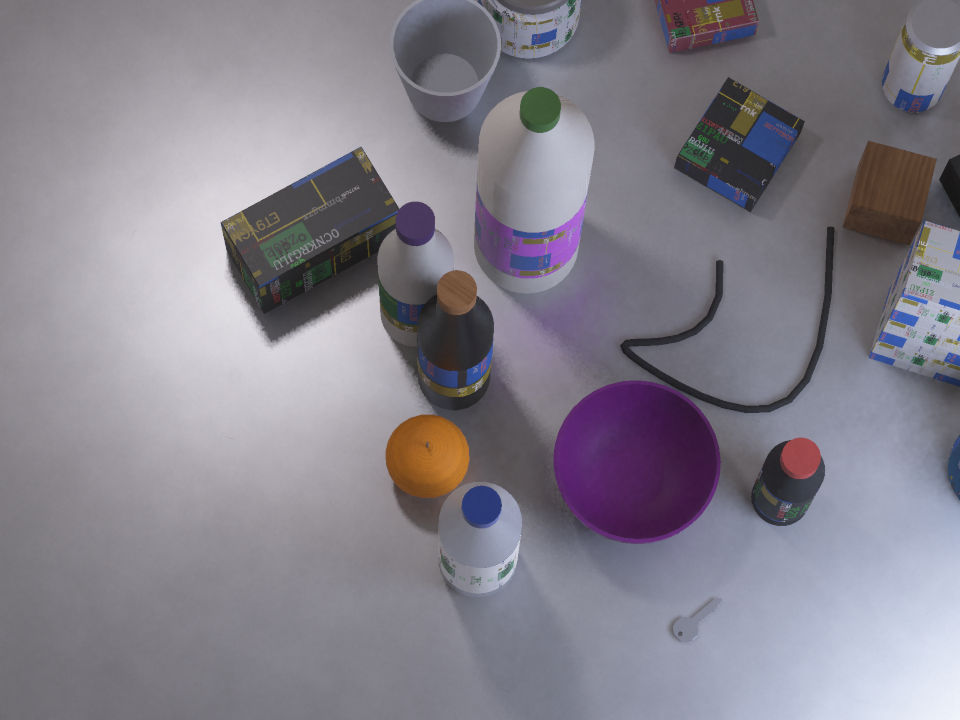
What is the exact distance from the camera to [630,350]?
232.9 cm

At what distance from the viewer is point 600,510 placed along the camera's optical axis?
2.287 meters

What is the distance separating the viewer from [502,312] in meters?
2.342

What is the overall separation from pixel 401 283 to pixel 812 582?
418mm

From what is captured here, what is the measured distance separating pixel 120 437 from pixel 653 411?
1.431 ft

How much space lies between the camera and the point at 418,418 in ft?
7.421

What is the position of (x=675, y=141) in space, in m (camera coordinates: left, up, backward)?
(-0.166, 0.185, -2.388)

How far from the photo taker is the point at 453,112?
2357mm

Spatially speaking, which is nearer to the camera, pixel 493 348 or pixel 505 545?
pixel 505 545

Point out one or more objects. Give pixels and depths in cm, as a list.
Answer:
- box [310, 229]: 228.3 cm
- bowl [636, 462]: 230.4 cm

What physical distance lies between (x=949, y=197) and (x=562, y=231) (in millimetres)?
368

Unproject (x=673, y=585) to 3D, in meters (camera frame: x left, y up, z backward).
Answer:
(-0.157, -0.182, -2.279)

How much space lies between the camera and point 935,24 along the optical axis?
2278 millimetres

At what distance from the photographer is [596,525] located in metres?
2.263

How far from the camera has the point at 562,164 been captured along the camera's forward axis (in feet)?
6.913

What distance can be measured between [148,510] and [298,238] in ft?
0.828

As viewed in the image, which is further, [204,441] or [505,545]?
[204,441]
